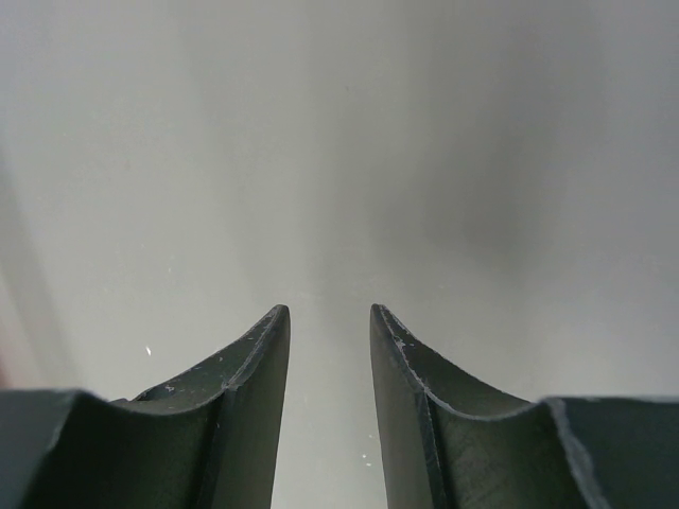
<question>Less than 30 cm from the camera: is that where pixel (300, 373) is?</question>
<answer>Yes</answer>
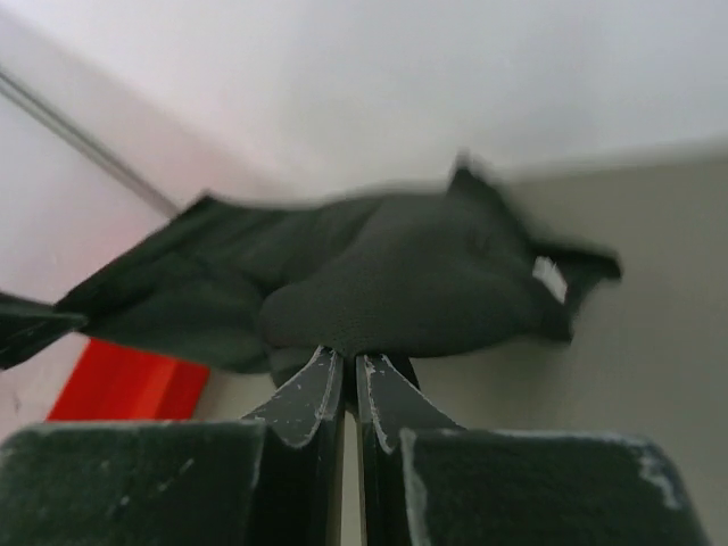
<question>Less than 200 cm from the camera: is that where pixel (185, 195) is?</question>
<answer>Yes</answer>
